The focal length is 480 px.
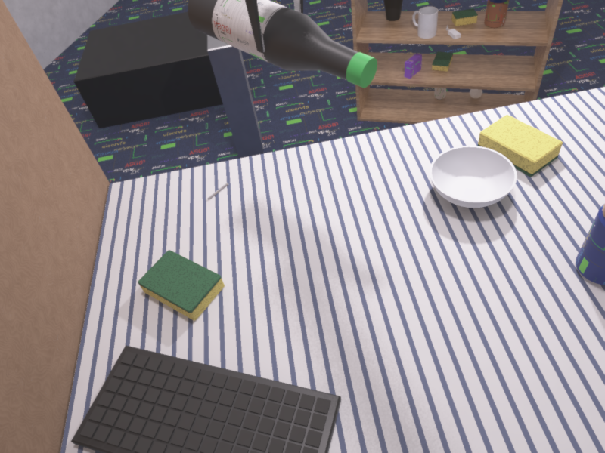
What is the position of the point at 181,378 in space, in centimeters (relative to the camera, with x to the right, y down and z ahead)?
(-15.3, 19.3, 61.4)

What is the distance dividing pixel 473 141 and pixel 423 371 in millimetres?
449

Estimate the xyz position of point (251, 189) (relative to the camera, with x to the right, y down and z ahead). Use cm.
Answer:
(-8.9, -6.4, 85.0)

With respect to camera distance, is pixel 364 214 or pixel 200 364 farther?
pixel 364 214

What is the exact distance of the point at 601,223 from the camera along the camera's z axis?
0.582 metres

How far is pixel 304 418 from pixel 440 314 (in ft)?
0.739

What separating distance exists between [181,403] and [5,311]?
22.5 centimetres

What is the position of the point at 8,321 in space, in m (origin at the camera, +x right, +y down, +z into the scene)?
(-0.330, 0.107, 0.544)

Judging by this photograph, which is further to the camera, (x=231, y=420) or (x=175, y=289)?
(x=175, y=289)

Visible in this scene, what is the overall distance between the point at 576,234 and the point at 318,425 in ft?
1.507

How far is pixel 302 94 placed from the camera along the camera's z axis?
2556mm

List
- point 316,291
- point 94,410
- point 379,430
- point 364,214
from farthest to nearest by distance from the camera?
point 364,214, point 316,291, point 94,410, point 379,430

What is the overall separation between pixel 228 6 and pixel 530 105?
632mm

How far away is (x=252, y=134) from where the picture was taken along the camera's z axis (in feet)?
7.115

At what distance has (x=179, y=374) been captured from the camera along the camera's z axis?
0.615 m

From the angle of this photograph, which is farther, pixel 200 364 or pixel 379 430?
pixel 200 364

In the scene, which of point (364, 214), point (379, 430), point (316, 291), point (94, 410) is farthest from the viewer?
point (364, 214)

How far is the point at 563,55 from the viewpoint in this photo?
2.487 metres

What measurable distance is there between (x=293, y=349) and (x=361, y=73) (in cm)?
35.9

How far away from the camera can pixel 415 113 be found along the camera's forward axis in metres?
2.305

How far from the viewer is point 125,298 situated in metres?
0.727

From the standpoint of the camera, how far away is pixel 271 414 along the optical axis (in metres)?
0.566

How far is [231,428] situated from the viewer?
0.561 metres
